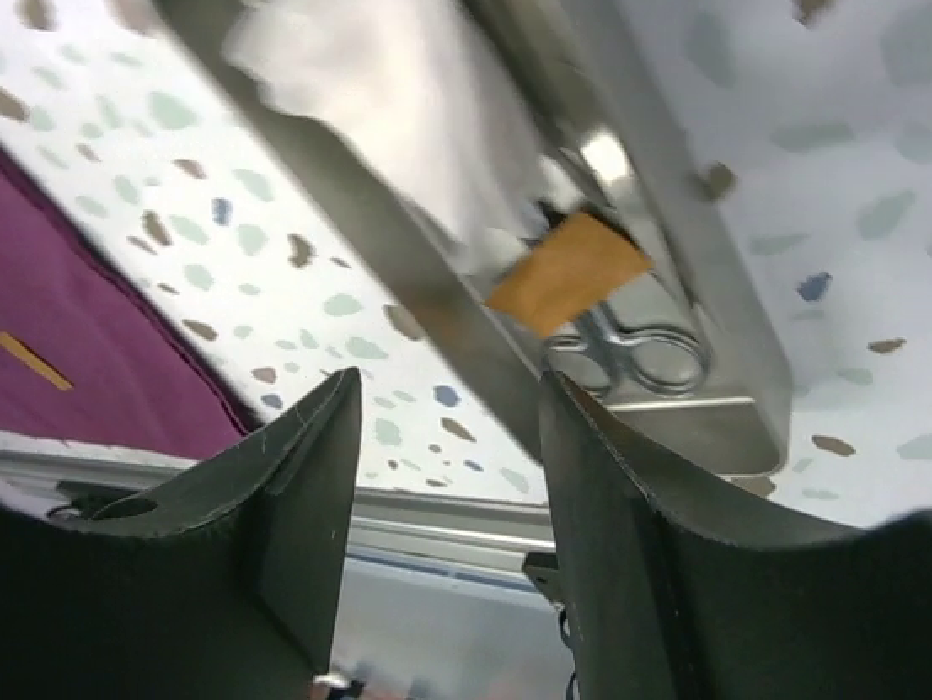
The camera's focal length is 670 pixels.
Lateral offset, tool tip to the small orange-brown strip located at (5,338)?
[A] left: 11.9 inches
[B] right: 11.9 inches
A
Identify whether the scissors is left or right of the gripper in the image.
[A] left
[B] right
B
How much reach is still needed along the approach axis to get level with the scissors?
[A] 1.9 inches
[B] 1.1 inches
A
